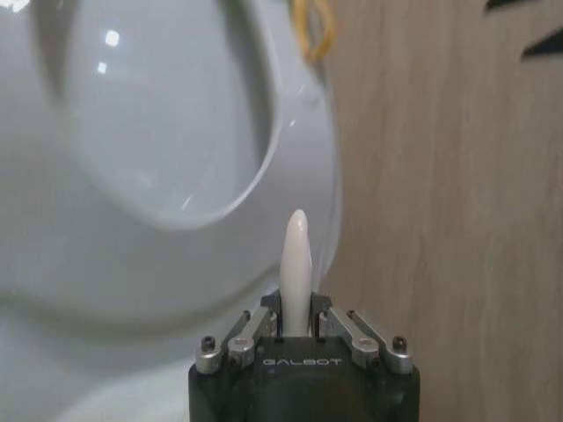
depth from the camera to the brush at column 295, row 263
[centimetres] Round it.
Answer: It's roughly 18 cm from the lens.
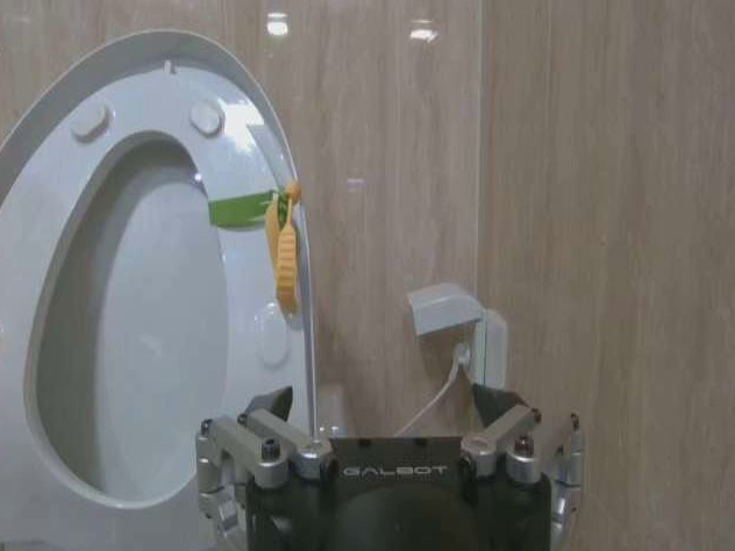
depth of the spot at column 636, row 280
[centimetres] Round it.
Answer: It's roughly 38 cm from the lens.
